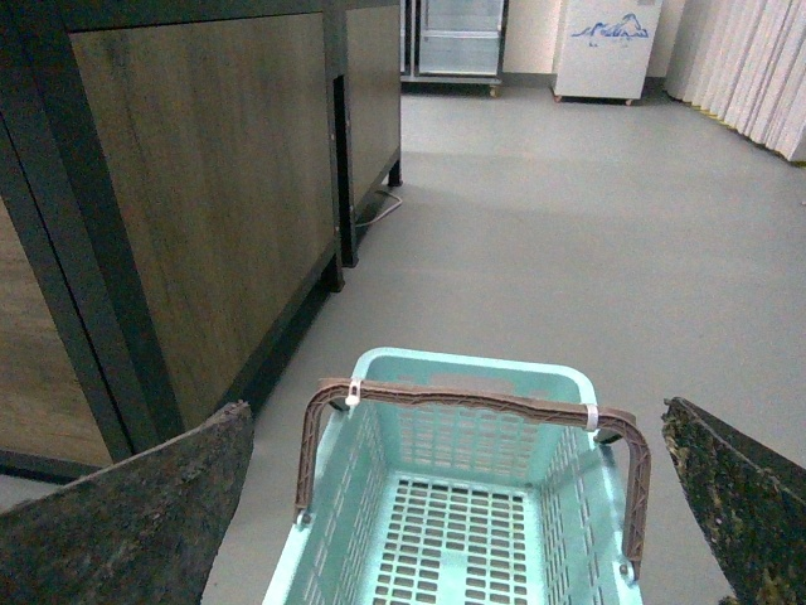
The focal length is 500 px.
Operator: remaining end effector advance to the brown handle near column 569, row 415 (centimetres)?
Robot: 21.3
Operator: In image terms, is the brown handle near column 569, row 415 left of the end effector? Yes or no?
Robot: no
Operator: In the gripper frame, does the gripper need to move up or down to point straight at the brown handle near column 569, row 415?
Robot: down
